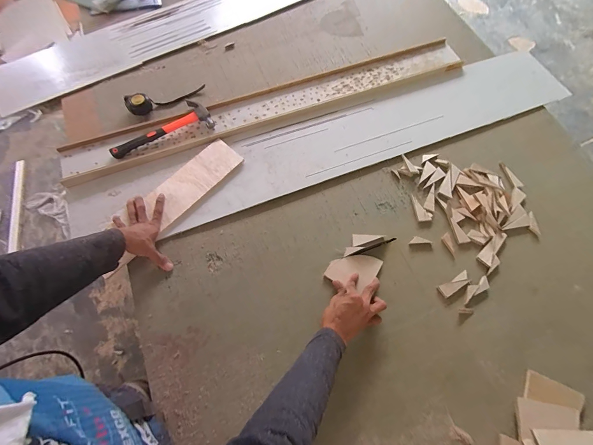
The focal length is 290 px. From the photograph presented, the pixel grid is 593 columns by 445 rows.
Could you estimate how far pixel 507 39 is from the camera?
1.964 m

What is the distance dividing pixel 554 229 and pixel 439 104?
1.411ft

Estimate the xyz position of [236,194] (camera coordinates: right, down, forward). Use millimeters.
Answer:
(-147, -69, 705)

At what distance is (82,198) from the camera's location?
69.1 cm

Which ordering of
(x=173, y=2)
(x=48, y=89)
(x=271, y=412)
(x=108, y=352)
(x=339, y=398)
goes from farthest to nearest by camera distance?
(x=108, y=352)
(x=173, y=2)
(x=48, y=89)
(x=339, y=398)
(x=271, y=412)

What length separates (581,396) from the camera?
0.546 m

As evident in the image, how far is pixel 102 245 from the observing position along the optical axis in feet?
1.687

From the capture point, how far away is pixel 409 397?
0.559m

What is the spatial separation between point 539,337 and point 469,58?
0.858 metres

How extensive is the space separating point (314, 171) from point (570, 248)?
62.9cm

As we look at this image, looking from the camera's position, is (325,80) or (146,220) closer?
(146,220)

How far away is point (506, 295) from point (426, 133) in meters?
0.445

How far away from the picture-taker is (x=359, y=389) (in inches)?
22.19

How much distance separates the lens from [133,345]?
128.6 cm

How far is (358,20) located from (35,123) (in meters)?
1.948

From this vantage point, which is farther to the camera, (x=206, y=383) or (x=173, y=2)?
(x=173, y=2)

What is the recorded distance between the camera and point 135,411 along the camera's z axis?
456 mm

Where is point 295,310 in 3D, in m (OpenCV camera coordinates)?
(-0.002, 0.189, 0.616)

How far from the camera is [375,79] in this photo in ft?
2.759

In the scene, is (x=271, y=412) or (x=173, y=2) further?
(x=173, y=2)

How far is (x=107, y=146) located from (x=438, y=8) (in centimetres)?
116.6

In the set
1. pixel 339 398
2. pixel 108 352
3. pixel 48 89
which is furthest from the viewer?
pixel 108 352

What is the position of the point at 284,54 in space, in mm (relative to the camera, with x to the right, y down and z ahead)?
(-38, -526, 897)
